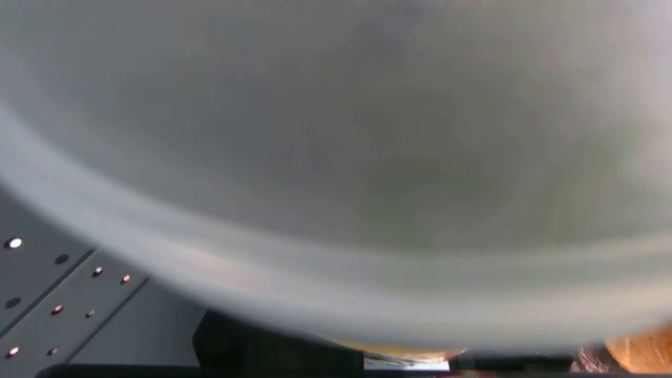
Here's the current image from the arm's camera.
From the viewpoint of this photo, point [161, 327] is 20.7 cm away.
